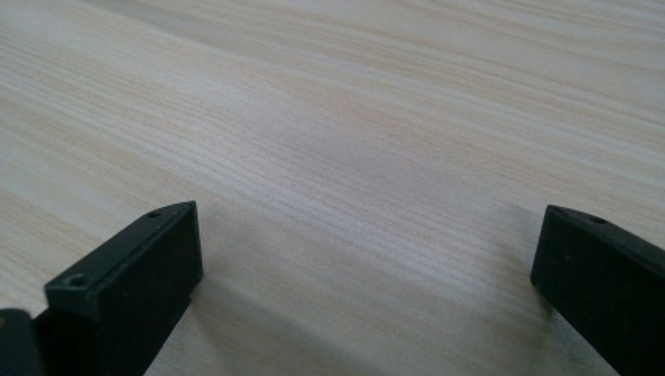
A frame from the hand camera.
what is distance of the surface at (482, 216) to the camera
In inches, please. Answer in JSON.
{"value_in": 4.3}
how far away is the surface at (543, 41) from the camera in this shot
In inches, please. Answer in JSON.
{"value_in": 5.6}
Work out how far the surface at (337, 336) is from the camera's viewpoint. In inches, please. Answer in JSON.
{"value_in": 3.7}
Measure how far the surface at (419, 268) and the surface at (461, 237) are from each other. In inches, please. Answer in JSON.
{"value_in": 0.7}
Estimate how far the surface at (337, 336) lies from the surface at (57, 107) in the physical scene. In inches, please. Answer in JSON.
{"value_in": 5.2}
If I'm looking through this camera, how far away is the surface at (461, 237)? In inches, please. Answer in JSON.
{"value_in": 4.2}
